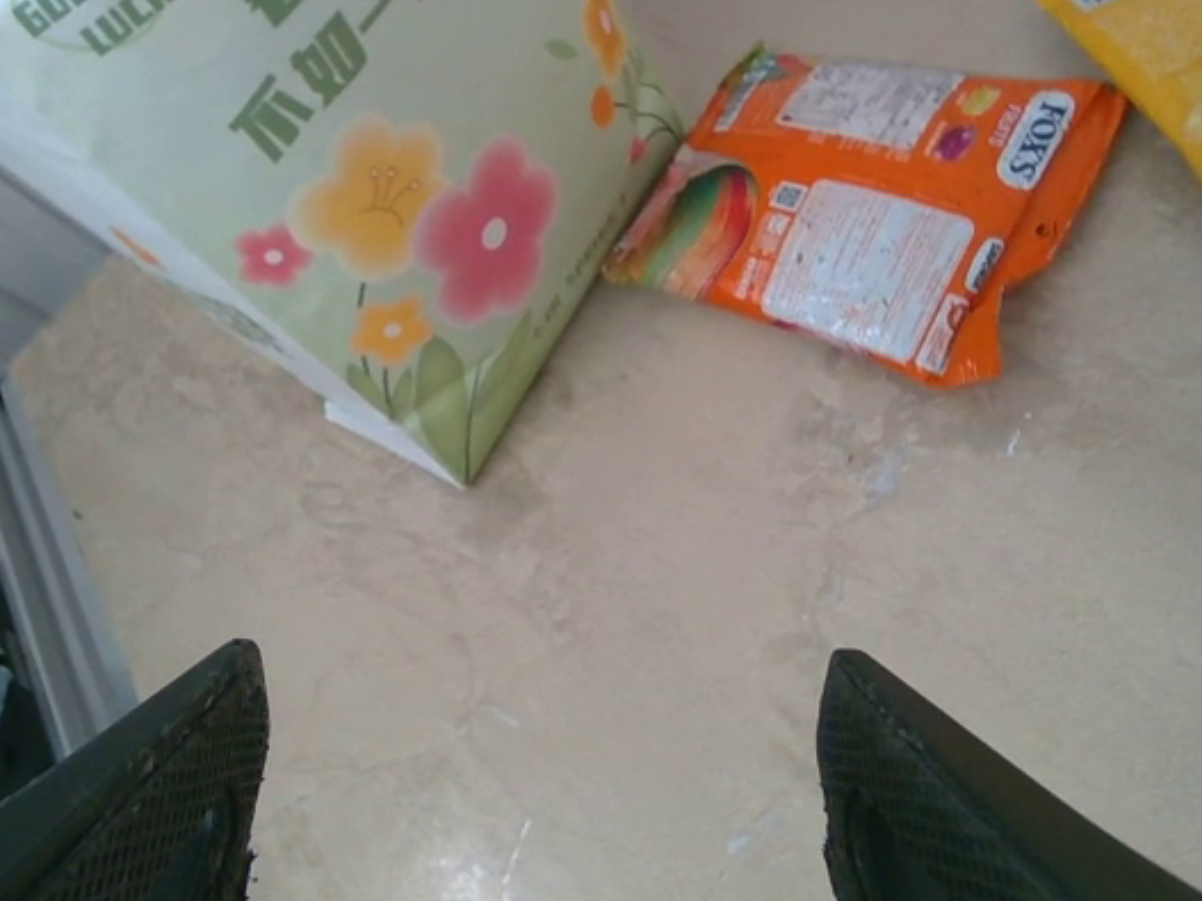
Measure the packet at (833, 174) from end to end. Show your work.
Physical size ≈ 15.6 cm
Endpoints: (694, 130), (1057, 247)
Apparent size = √((1057 − 694)² + (247 − 130)²) = 381 px
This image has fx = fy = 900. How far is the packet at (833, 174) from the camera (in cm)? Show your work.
Distance = focal length × physical size ÷ apparent size = 900 × 15.6 ÷ 381 = 36.9 cm
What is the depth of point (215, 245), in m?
0.28
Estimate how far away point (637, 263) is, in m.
0.39
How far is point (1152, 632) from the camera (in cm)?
26.0
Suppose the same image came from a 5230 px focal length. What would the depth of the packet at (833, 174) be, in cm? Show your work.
Distance = focal length × physical size ÷ apparent size = 5230 × 15.6 ÷ 381 = 214.1 cm
